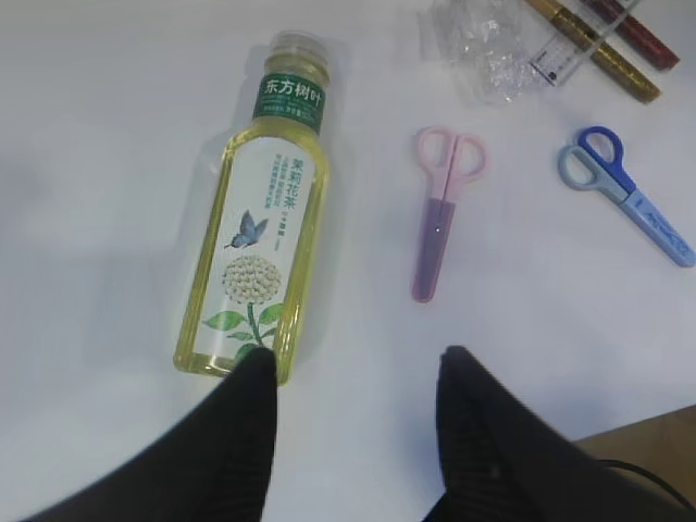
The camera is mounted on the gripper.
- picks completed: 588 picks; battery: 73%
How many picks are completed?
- 588 picks have been completed.
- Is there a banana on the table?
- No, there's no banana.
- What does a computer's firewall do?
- It filters network traffic to block unwanted connections.
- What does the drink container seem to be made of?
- Clear plastic.
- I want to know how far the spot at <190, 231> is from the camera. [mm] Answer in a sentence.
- The spot at <190, 231> has a depth from the camera of 329 mm.
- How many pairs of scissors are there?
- There are two pairs of scissors.
